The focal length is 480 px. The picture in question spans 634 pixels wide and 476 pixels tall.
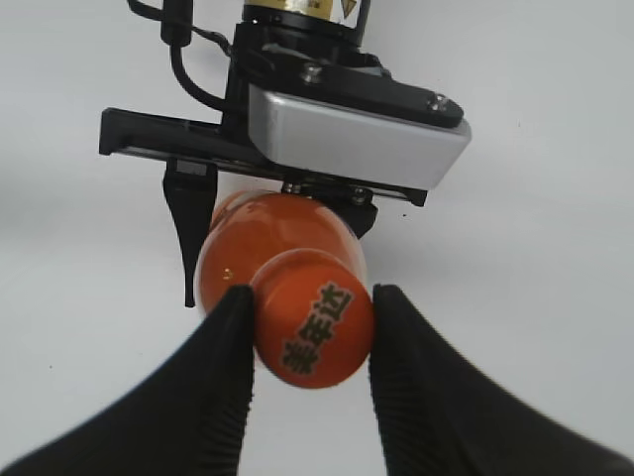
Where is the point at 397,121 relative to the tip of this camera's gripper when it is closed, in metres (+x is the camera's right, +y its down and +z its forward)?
(0.026, -0.057, 0.032)

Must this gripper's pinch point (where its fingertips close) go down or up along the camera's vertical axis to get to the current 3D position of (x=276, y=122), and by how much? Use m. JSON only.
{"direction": "up", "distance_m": 0.055}

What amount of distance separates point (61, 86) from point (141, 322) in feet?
0.54

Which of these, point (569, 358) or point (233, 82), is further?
point (569, 358)

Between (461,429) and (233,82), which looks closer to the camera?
(461,429)

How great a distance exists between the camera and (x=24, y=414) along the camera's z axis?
1.081ft

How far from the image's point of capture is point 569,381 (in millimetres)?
400

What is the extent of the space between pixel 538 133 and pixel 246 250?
0.31 metres

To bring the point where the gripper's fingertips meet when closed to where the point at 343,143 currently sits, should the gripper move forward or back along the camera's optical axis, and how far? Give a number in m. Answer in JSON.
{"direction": "forward", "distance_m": 0.032}

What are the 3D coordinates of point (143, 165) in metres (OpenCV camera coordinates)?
(-0.117, -0.037, 0.325)

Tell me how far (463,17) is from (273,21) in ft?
0.71

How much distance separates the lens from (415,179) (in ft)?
0.54

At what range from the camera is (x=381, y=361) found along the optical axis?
4.05 inches

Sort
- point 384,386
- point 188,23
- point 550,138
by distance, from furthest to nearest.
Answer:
point 550,138 > point 188,23 > point 384,386

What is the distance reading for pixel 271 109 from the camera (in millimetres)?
145

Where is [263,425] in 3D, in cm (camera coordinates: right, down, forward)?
(-4.1, 15.1, 35.9)

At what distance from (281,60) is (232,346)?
98 millimetres

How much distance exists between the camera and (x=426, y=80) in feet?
1.20

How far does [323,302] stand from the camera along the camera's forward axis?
4.32 inches

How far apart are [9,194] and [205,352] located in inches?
11.70

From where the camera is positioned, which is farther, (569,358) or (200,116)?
(569,358)

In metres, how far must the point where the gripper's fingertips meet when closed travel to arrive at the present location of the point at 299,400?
0.27

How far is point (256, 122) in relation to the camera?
0.515 feet

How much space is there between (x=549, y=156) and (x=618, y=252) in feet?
0.33

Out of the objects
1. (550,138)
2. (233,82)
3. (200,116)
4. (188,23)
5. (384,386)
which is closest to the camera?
(384,386)

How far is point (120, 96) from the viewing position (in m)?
0.32

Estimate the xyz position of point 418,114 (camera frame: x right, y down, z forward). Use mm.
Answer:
(32, -34, 155)
